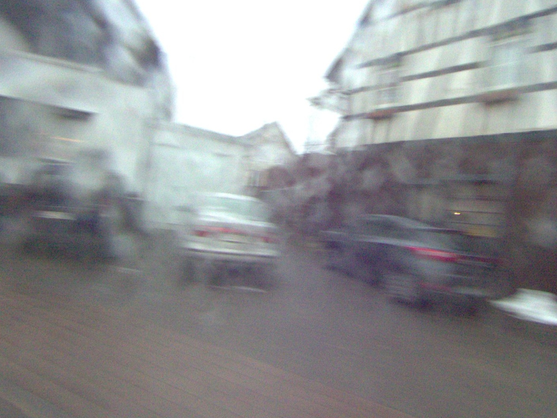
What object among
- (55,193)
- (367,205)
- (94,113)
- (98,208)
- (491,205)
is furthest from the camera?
(94,113)

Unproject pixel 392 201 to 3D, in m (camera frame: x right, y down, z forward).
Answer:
(2.99, -0.20, 10.09)

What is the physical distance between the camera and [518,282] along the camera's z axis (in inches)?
290

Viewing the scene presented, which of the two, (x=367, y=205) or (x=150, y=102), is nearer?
(x=367, y=205)

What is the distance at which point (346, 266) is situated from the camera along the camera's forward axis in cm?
856

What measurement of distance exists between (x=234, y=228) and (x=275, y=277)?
106cm

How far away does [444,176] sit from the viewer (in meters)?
8.97

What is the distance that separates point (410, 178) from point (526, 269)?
3423 millimetres

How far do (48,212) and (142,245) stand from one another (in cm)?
271

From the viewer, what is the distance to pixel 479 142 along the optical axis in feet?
27.4

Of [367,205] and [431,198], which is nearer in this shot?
[431,198]

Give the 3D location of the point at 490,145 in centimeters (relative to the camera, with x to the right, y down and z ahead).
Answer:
(458, -132, 820)

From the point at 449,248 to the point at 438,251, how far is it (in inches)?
7.8

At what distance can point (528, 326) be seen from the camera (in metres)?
6.38

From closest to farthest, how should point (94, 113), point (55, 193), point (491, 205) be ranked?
point (55, 193) < point (491, 205) < point (94, 113)

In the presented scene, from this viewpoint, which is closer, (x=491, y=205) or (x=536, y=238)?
(x=536, y=238)

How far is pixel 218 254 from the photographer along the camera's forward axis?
6499 millimetres

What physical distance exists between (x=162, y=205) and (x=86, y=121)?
304 centimetres

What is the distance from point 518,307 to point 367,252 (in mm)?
2938

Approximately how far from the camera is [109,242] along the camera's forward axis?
719cm

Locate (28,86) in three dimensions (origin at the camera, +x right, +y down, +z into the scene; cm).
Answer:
(-674, -320, 1121)

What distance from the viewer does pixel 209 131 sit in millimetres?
12326

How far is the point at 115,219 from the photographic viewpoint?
7265 mm
